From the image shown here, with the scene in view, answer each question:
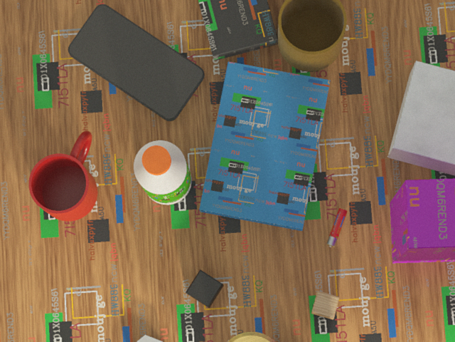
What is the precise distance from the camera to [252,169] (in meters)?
1.658

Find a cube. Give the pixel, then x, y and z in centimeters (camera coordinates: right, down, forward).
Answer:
(205, 288), at (-2.5, 13.2, 163.4)

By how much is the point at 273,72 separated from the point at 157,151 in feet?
0.718

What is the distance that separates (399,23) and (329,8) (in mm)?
91

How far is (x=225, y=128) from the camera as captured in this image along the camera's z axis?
5.465 ft

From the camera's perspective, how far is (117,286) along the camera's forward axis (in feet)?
5.472

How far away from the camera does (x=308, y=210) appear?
1.673 m

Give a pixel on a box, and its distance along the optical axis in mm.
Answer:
[424, 221], 1469 mm

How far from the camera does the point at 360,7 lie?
1704 millimetres

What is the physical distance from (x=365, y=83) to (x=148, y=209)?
29.0 cm

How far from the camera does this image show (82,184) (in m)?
1.681

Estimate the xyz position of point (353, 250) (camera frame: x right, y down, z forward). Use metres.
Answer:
(0.144, 0.091, 1.666)

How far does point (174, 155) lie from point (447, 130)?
0.306 meters

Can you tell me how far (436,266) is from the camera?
1660 mm

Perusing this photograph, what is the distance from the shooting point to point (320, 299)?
5.360 feet

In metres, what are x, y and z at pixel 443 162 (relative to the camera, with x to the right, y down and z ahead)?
(0.238, -0.010, 1.607)
